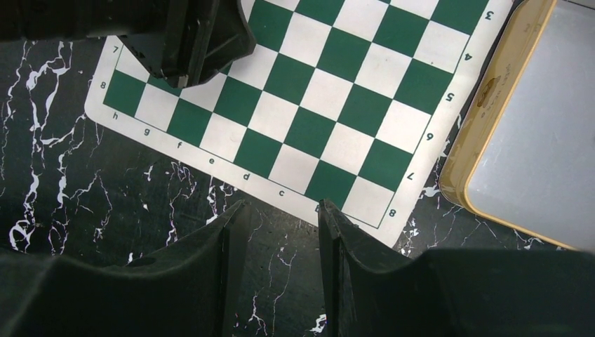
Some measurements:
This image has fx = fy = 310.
Q1. Report the depth value at the spot at (193, 78).
A1. 19.7 cm

Q2. Give me the depth of the spot at (175, 189).
A2. 30.2 cm

Q3. Measure how far the spot at (271, 106) and the spot at (397, 93) are from each other.
A3. 11.2 cm

Q4. What's the camera's distance to the spot at (397, 93)?
A4. 26.5 cm

Q5. Please estimate how far the spot at (185, 92) lies from the spot at (259, 189).
A5. 11.7 cm

Q6. Estimate the distance from the camera to the spot at (271, 106).
A6. 28.1 cm

